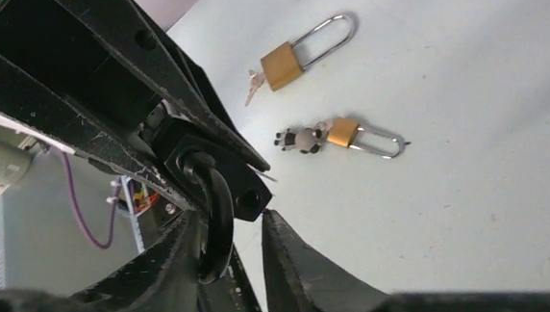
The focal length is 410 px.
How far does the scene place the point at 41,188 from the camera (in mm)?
768

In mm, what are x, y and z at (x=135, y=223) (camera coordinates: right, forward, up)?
(-209, 597, -101)

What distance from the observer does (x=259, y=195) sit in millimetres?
190

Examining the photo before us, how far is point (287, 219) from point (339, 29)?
0.807 feet

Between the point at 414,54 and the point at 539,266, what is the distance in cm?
24.0

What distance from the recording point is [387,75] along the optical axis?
47.7 cm

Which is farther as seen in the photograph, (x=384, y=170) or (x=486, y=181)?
(x=384, y=170)

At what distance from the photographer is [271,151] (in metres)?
0.52

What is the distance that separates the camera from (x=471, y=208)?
38.7 centimetres

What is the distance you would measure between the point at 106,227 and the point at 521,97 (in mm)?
566

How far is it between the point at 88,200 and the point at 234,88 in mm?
321

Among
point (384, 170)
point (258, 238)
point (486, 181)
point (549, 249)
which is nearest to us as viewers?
point (549, 249)

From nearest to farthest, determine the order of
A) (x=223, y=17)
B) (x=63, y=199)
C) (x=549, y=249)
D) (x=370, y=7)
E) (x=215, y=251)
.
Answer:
(x=215, y=251)
(x=549, y=249)
(x=370, y=7)
(x=223, y=17)
(x=63, y=199)

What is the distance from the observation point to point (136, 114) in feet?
0.59

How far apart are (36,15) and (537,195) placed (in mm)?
387

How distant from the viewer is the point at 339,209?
17.67 inches

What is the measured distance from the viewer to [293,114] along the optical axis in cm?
52.4

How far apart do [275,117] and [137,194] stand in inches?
9.81

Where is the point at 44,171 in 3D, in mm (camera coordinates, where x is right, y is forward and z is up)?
(-460, 782, -31)

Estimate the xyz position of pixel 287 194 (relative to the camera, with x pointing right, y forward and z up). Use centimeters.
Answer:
(1.4, 48.8, -4.5)

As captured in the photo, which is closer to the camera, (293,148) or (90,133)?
(90,133)

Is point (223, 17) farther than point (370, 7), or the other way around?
point (223, 17)

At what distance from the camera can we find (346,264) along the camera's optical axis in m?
0.42
